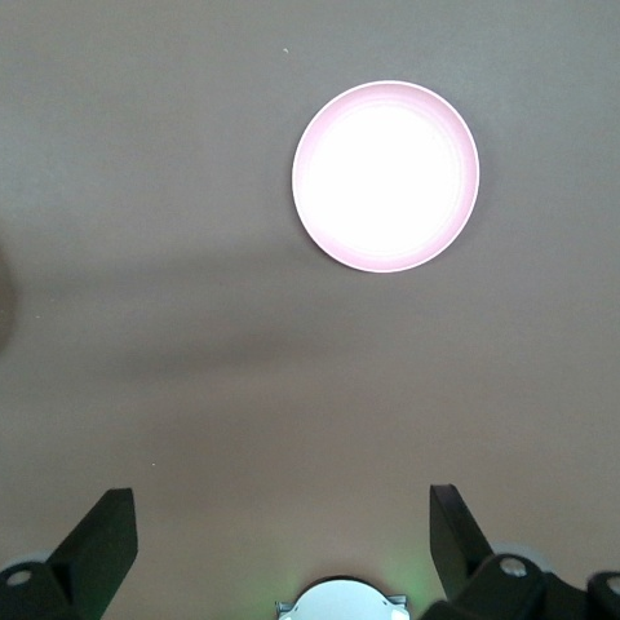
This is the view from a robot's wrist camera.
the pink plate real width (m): 0.197
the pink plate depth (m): 0.537
